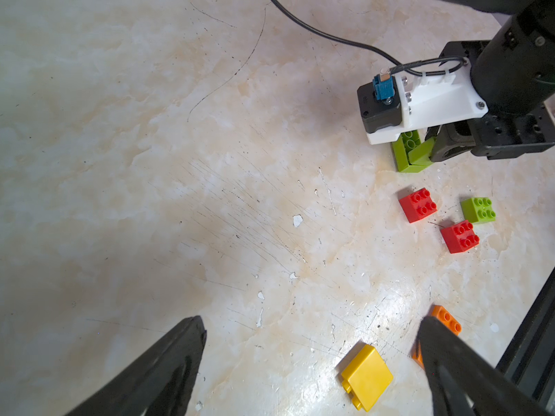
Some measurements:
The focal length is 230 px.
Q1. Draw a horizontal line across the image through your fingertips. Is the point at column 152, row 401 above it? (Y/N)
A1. N

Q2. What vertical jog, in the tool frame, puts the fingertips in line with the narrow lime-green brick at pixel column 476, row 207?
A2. down: 6.2 cm

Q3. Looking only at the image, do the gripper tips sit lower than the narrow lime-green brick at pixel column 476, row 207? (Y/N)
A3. Y

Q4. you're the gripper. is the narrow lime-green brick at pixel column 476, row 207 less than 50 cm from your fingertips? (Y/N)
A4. Y

